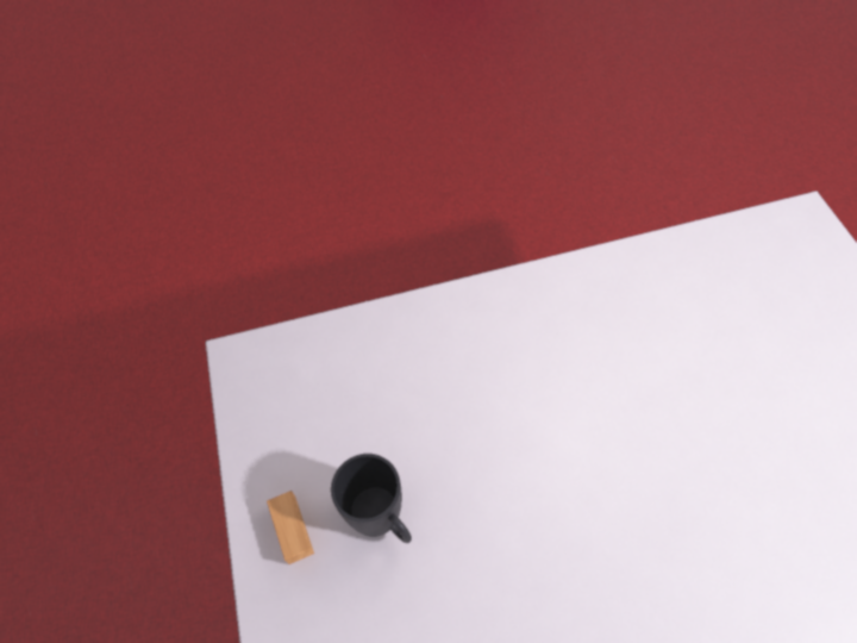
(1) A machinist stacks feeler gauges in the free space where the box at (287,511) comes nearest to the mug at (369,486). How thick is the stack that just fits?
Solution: 5.1 cm
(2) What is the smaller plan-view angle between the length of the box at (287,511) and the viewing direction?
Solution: 20 deg
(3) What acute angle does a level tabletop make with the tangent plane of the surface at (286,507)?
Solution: 0 deg
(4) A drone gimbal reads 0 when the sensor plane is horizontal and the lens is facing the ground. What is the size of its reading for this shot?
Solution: 31 deg
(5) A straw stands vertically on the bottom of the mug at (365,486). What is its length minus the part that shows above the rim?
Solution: 9.9 cm
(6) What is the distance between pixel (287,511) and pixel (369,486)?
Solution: 10.8 cm
